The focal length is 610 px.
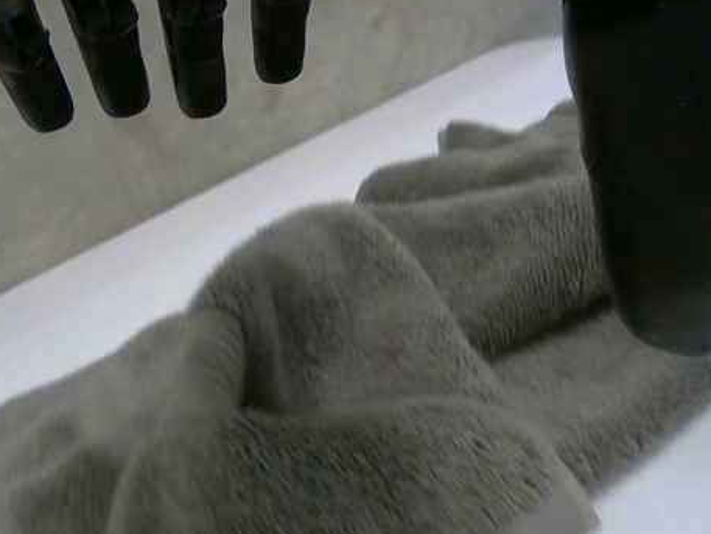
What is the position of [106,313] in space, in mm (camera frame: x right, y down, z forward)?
(-196, 37, 464)

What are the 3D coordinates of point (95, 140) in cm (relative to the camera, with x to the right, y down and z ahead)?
(-28.4, -13.8, 64.9)

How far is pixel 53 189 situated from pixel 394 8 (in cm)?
53.5

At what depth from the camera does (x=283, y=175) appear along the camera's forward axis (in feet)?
2.250

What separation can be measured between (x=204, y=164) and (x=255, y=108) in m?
0.100

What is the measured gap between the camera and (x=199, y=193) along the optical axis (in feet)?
2.405

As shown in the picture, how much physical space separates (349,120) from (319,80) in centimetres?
7.0

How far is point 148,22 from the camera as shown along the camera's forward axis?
663 millimetres

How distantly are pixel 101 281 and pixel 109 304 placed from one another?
0.076m

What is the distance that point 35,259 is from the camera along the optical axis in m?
0.625

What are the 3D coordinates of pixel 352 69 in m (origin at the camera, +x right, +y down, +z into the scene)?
(-0.006, -0.273, 0.853)

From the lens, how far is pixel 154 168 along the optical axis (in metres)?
0.696

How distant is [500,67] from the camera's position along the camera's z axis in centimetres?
85.9

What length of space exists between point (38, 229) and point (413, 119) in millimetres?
442

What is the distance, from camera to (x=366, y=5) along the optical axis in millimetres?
852

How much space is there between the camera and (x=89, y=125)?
0.642m

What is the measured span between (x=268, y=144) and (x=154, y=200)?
0.553 ft

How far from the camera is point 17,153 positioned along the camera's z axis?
1.970ft
